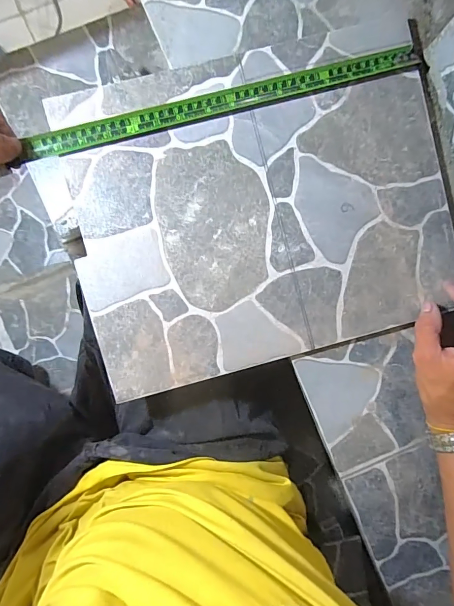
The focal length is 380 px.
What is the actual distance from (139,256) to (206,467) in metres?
0.249

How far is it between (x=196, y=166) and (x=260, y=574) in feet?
1.194

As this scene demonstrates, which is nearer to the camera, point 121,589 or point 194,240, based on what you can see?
point 121,589

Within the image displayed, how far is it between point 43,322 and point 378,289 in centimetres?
62.6

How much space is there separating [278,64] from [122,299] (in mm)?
291

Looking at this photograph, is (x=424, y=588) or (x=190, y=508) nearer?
(x=190, y=508)

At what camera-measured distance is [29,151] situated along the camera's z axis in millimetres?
394

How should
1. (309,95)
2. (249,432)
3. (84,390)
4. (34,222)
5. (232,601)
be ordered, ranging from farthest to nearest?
(34,222)
(84,390)
(249,432)
(309,95)
(232,601)

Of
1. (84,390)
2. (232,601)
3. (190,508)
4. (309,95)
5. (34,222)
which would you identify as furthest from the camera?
(34,222)

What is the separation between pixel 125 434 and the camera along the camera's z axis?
1.566ft

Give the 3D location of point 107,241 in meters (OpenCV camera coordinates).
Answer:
(-0.122, -0.063, 0.396)

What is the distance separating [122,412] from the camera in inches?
18.64

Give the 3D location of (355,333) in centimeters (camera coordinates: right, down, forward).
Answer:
(14.1, 3.4, 40.4)

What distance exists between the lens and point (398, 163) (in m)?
0.397

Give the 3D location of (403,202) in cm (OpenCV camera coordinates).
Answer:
(19.0, -10.8, 39.8)

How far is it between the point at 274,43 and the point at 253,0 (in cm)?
4.8

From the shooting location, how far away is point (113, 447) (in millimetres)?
428

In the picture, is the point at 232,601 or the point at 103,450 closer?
the point at 232,601

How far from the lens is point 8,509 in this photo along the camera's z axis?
45.6 centimetres

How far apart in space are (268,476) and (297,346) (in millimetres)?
167

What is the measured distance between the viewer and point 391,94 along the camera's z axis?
0.392 m

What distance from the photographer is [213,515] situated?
32.5 cm

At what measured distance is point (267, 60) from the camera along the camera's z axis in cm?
39.1
